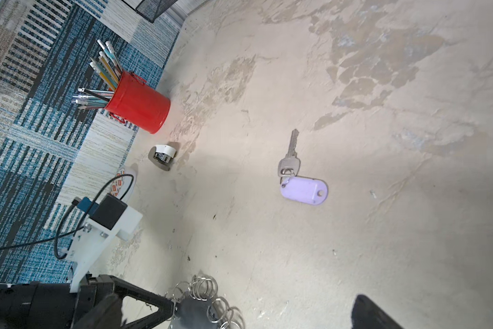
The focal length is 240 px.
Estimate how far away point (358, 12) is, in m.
0.260
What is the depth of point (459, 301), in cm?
13.7
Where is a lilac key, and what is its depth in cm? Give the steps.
Position in the image: (308, 190)
Opposite edges: (281, 186), (327, 194)
Size in pixels = sqrt((327 - 281)^2 + (194 - 186)^2) = 47 px
Physical size: about 4.7 cm
Depth = focal length * physical size / size in pixels = 240 * 4.7 / 47 = 24.0 cm
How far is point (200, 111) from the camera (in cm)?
44.1
